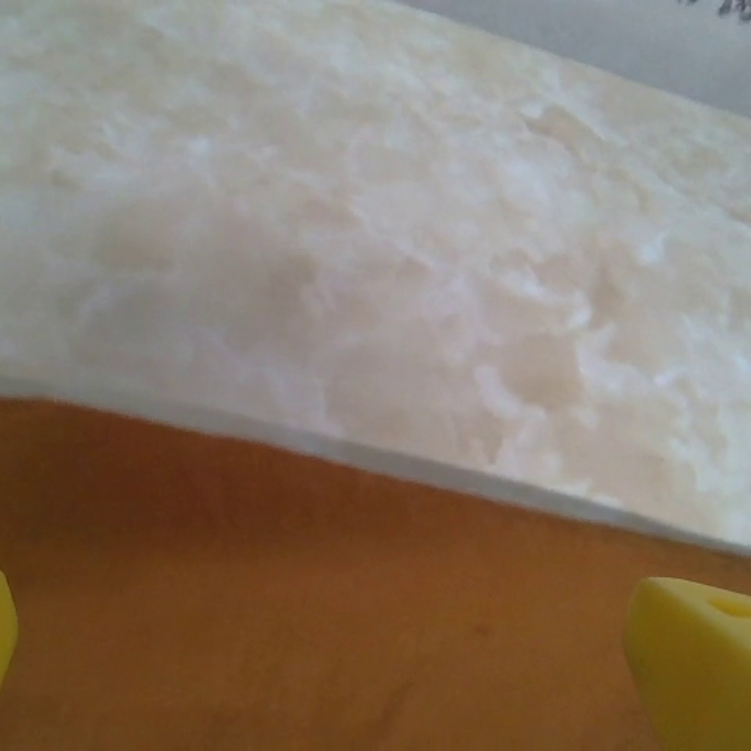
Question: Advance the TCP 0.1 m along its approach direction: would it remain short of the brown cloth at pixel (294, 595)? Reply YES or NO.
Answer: NO.

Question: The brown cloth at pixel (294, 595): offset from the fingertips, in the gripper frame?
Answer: Left: 0.007 m; down: 0.068 m; forward: 0.070 m.

